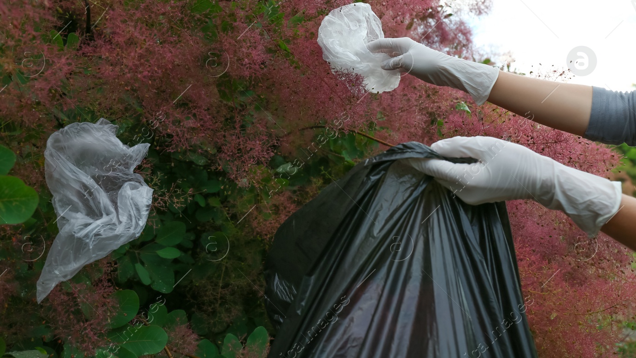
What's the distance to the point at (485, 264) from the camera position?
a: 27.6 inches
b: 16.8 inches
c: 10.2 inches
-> a
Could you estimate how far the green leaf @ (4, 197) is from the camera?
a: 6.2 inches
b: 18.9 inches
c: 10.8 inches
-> b
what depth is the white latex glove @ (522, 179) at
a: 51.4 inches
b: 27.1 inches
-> b
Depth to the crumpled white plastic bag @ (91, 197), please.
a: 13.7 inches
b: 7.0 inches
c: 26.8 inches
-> c
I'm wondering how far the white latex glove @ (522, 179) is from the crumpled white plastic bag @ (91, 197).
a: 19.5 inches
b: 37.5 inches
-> a
